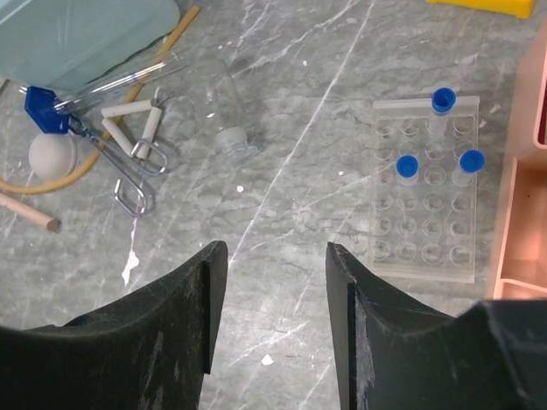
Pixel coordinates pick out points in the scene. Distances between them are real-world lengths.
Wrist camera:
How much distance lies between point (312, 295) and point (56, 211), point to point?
approx. 321 millimetres
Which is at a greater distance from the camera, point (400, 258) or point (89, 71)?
point (89, 71)
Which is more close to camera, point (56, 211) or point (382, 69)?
point (382, 69)
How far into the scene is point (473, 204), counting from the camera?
approx. 286 millimetres
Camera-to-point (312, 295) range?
approx. 333 millimetres
